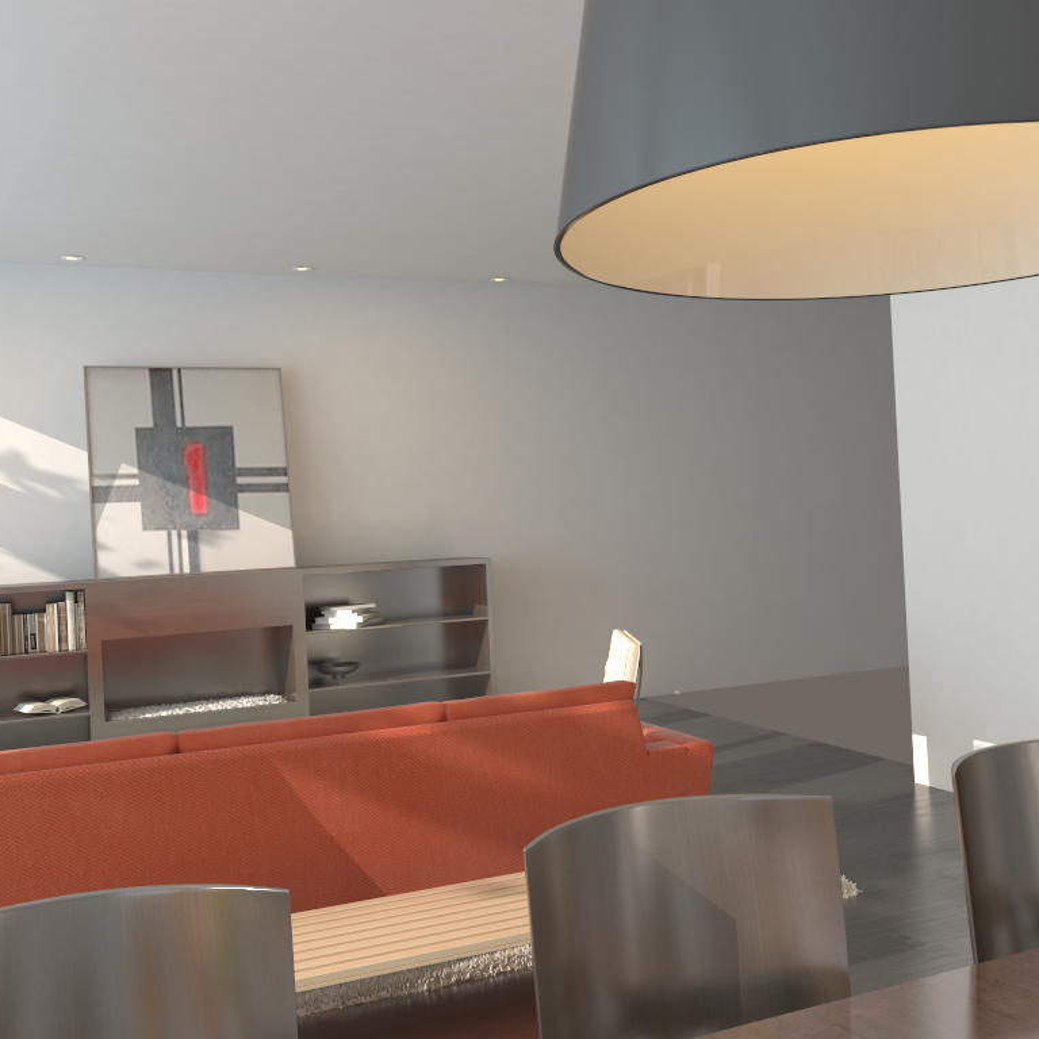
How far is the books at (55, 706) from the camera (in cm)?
704.3
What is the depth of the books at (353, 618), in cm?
780.1
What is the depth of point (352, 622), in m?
7.782
